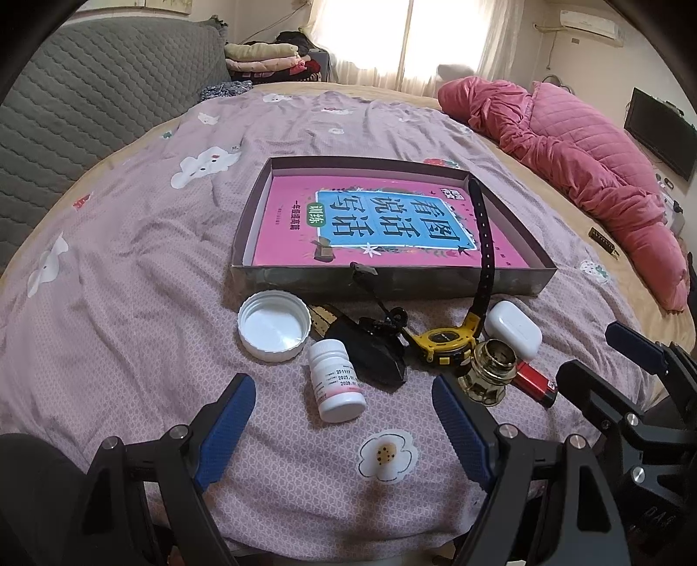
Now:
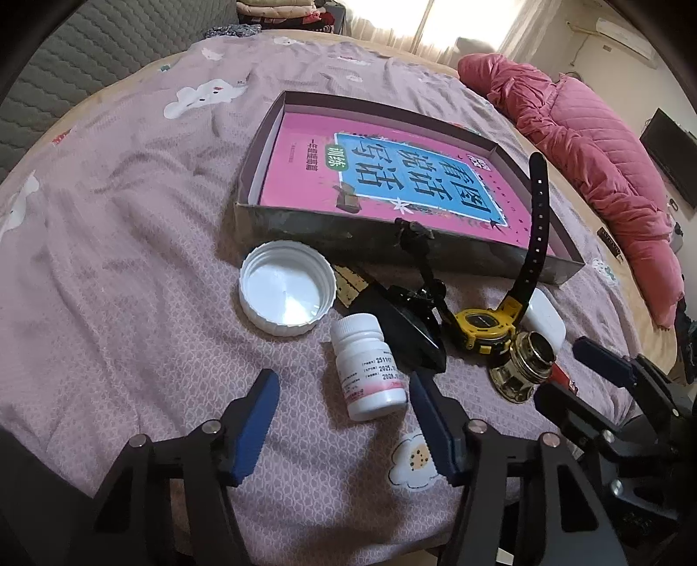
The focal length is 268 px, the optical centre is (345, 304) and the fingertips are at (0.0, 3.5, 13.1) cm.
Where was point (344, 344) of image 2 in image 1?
[315, 363]
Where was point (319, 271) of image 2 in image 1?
[299, 311]
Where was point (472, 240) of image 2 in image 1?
[438, 269]
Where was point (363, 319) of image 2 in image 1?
[330, 343]
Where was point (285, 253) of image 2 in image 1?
[272, 299]
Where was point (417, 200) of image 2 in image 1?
[385, 242]
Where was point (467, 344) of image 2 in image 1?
[427, 358]
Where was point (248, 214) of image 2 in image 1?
[241, 273]
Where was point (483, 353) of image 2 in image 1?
[443, 364]
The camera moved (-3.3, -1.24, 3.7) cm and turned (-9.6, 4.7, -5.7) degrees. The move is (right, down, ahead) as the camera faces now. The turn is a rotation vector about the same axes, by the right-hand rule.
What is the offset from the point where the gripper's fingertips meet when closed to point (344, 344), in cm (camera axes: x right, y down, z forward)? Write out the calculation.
Same point in image 1: (315, 363)
Lens distortion: small
Without the rotation = (315, 363) rotated by (9.6, -4.7, 5.7) degrees = (290, 313)
Disparity in x = 290 - 344 = -54 px
Pixels from centre = 290 - 345 = -55 px
Depth = (focal length * move right - pixels from centre * move ahead) / disparity = (268 * (-3.3) - (-55) * 3.7) / (-54) = (-884.4 - (-203.5)) / (-54) = -680.9 / (-54) = 12.6 cm
Right of the camera = (x - centre x) * depth / focal length = (344 - 345) * 12.6 / 268 = 0.0 cm
Down from the camera = (y - centre y) * depth / focal length = (344 - 304) * 12.6 / 268 = 1.9 cm
From the fingertips = (right, down, depth) - fingertips = (0.0, 1.9, 12.6) - (0.0, 3.5, 13.1) = (0.0, -1.6, -0.5) cm
Between the fingers? maybe
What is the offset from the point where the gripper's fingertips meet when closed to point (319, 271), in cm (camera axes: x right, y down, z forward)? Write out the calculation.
Same point in image 1: (299, 311)
Lens distortion: small
Without the rotation = (299, 311) rotated by (9.6, -4.7, 5.7) degrees = (277, 260)
Disparity in x = 277 - 319 = -42 px
Pixels from centre = 277 - 345 = -68 px
Depth = (focal length * move right - pixels from centre * move ahead) / disparity = (268 * (-3.3) - (-68) * 3.7) / (-42) = (-884.4 - (-251.6)) / (-42) = -632.8 / (-42) = 15.1 cm
Right of the camera = (x - centre x) * depth / focal length = (319 - 345) * 15.1 / 268 = -1.5 cm
Down from the camera = (y - centre y) * depth / focal length = (271 - 304) * 15.1 / 268 = -1.9 cm
From the fingertips = (right, down, depth) - fingertips = (-1.5, -1.9, 15.1) - (0.0, 3.5, 13.1) = (-1.5, -5.4, 2.0) cm
Between the fingers? no
